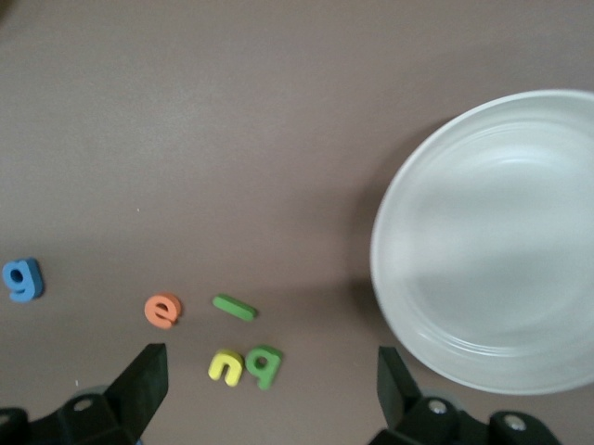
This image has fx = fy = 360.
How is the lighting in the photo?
Rather dim, with soft shadows
please estimate depth for the spot at pixel (203, 313)
Measure in cm. Round it.
Depth: 28 centimetres.
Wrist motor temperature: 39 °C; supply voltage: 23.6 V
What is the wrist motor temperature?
39 °C
the spot at pixel (238, 355) further from lens than the spot at pixel (460, 131)
yes
Guess how far the spot at pixel (469, 162) is from the lens. Measure in cm. Round it.
About 24 centimetres.
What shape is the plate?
Round
Find the depth of the beige plate located at (491, 241). Measure in cm. Round it.
Its depth is about 25 centimetres.
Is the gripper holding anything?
No, the gripper is open and isn't holding anything.
